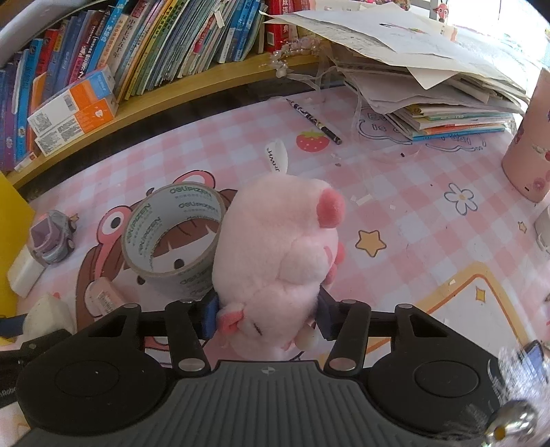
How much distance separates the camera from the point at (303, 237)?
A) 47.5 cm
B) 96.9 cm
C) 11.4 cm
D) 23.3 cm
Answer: C)
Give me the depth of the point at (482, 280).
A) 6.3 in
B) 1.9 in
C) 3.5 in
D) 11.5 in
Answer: A)
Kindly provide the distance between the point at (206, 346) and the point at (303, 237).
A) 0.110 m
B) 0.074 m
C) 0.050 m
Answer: A)
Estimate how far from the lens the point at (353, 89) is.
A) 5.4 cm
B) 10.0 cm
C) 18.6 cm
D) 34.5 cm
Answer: D)
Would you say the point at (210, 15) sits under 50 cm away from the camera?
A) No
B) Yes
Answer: B)
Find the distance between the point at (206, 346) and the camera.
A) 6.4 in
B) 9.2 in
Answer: A)
